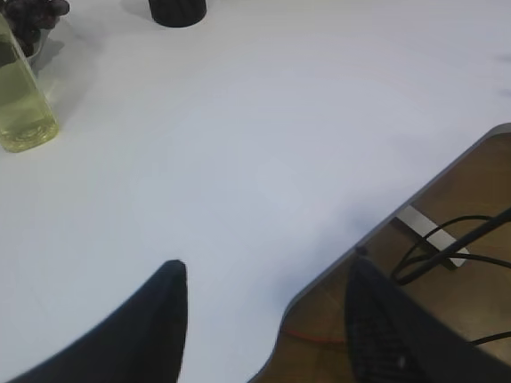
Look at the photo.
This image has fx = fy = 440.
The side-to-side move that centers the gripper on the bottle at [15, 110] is 24.3 cm to the left.
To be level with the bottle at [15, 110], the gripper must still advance 32.6 cm.
